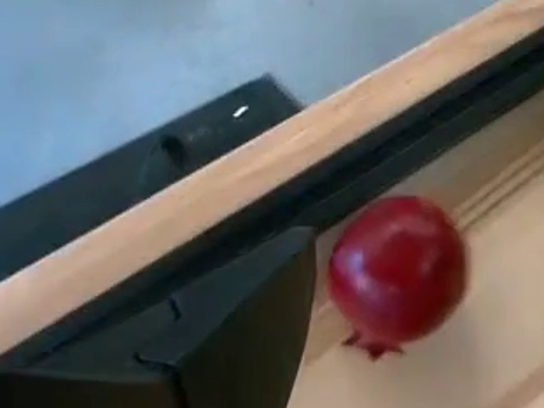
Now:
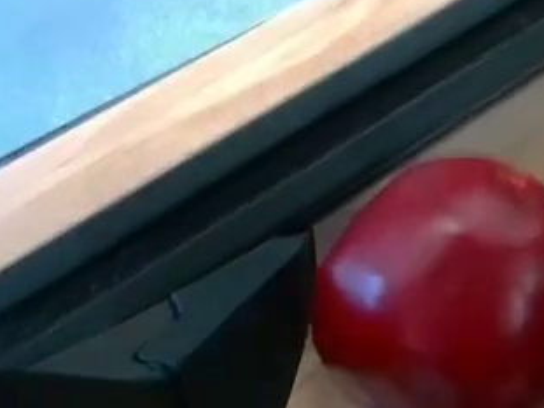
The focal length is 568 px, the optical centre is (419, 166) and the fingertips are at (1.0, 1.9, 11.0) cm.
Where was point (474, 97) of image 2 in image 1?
[410, 165]
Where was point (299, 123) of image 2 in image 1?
[320, 184]
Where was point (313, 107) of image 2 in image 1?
[327, 175]
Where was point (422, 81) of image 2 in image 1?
[382, 157]
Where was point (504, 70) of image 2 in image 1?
[426, 150]
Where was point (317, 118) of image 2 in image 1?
[328, 180]
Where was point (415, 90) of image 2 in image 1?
[379, 162]
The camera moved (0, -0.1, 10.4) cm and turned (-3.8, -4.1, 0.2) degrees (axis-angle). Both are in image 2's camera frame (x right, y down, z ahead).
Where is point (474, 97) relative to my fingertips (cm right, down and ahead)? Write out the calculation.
Same point in image 1: (410, 165)
Lens distortion: small
Without the rotation = (410, 165) rotated by (3.8, 4.1, -0.2) degrees = (451, 127)
Parallax in y = 127 − 97 = 30 px
Pixels from centre = 127 − 166 = -39 px
Depth = (focal length × move down − pixels from centre × move ahead) ÷ parallax = (568 × (-0.1) − (-39) × 10.4) ÷ 30 = (-56.8 − (-405.6)) ÷ 30 = 348.8 ÷ 30 = 11.6 cm
Right of the camera = (x − centre x) × depth ÷ focal length = (474 − 419) × 11.6 ÷ 568 = 1.1 cm
Down from the camera = (y − centre y) × depth ÷ focal length = (97 − 166) × 11.6 ÷ 568 = -1.4 cm
From the fingertips = (right, down, depth) − fingertips = (1.1, -1.4, 11.6) − (1.0, 1.9, 11.0) = (0.1, -3.3, 0.6) cm
Is that point where the fingertips would close? no
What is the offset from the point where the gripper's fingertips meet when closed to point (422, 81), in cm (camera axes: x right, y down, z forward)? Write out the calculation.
Same point in image 1: (382, 157)
Lens distortion: small
Without the rotation = (382, 157) rotated by (3.8, 4.1, -0.2) degrees = (423, 119)
Parallax in y = 119 − 81 = 38 px
Pixels from centre = 119 − 166 = -47 px
Depth = (focal length × move down − pixels from centre × move ahead) ÷ parallax = (568 × (-0.1) − (-47) × 10.4) ÷ 38 = (-56.8 − (-488.8)) ÷ 38 = 432 ÷ 38 = 11.4 cm
Right of the camera = (x − centre x) × depth ÷ focal length = (422 − 419) × 11.4 ÷ 568 = 0.1 cm
Down from the camera = (y − centre y) × depth ÷ focal length = (81 − 166) × 11.4 ÷ 568 = -1.7 cm
From the fingertips = (right, down, depth) − fingertips = (0.1, -1.7, 11.4) − (1.0, 1.9, 11.0) = (-0.9, -3.6, 0.4) cm
Is that point where the fingertips would close? no
